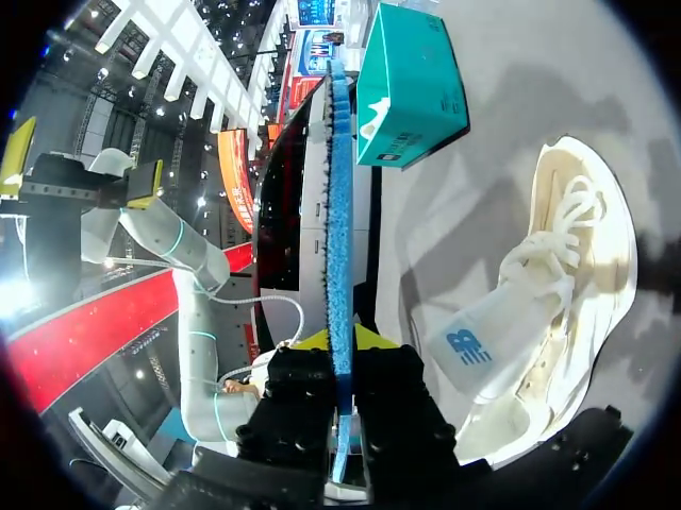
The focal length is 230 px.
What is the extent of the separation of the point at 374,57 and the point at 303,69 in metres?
7.80

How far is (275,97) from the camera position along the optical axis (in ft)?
20.95

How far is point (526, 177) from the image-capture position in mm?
191

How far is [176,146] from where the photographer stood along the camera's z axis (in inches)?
174.50

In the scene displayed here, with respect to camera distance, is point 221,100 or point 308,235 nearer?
point 308,235

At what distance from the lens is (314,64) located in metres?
5.73

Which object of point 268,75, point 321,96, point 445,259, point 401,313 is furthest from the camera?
point 268,75

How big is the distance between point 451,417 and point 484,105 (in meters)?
0.52

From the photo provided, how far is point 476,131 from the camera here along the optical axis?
27.7 centimetres

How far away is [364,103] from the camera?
595mm

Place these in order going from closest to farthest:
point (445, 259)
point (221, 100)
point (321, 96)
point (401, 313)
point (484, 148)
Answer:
1. point (484, 148)
2. point (445, 259)
3. point (401, 313)
4. point (321, 96)
5. point (221, 100)

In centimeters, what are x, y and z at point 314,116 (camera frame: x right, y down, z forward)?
(-38.6, -158.4, 244.4)

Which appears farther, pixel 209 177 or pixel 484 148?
pixel 209 177

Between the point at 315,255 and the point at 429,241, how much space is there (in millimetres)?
2230

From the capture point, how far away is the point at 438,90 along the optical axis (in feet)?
0.92

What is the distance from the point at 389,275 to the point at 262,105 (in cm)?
807.8

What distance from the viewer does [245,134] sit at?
5.96 m

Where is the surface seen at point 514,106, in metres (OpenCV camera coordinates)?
(0.211, -0.173, 0.182)

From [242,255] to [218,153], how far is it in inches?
133.69

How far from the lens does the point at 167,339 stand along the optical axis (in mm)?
4250

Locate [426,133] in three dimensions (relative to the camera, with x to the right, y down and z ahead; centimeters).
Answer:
(14.6, -20.3, 35.6)

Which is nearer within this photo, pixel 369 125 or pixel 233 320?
pixel 369 125

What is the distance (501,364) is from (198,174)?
734.3 centimetres
